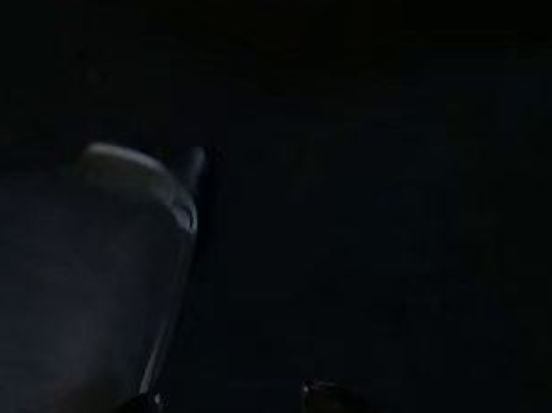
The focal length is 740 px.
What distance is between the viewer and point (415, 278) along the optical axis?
2.035 feet

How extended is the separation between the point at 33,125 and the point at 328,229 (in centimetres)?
26.5

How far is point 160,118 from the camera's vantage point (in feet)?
2.02

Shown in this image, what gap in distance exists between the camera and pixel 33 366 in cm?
10.9

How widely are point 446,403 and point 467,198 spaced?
17.1 cm

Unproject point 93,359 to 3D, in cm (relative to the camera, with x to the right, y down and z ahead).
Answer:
(-3.1, 2.6, 12.1)

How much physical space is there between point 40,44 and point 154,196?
0.38 meters

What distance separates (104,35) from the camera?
0.61 m

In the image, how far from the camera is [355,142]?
2.039ft

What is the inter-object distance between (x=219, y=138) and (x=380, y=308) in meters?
0.20

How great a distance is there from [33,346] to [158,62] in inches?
20.58

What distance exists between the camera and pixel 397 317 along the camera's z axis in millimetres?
622

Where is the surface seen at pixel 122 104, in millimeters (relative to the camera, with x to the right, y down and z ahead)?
(-130, -86, 613)

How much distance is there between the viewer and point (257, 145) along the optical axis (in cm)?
61.8

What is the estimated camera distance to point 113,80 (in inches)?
24.11

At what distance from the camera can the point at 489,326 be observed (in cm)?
62.8

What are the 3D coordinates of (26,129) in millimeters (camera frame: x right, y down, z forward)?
(-214, -67, 612)

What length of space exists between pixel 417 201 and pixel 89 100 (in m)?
0.28
